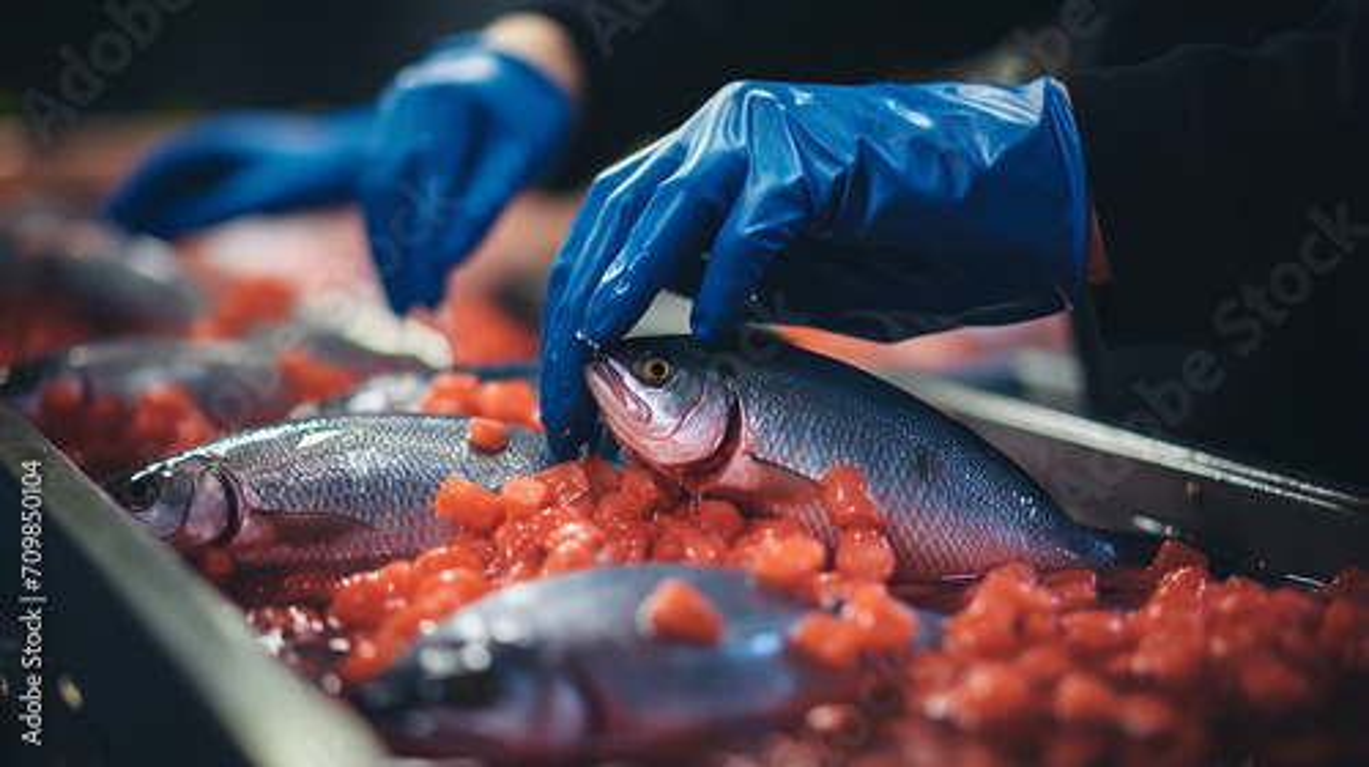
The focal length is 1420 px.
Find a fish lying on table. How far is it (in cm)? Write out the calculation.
Location: (822, 431)
Edges: (587, 365), (1112, 551)
Apparent size = √((1112 − 587)² + (551 − 365)²) = 557 px
Physical size ≈ 20.2 cm
Depth = focal length × physical size ÷ apparent size = 1420 × 20.2 ÷ 557 = 51.5 cm
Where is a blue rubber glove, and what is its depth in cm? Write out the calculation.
Location: (828, 223)
Edges: (548, 288), (1080, 162)
Apparent size = √((1080 − 548)² + (288 − 162)²) = 547 px
Physical size ≈ 20.8 cm
Depth = focal length × physical size ÷ apparent size = 1420 × 20.8 ÷ 547 = 54.0 cm
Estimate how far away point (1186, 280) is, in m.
0.546
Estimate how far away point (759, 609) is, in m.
0.414
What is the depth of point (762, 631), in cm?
40.7
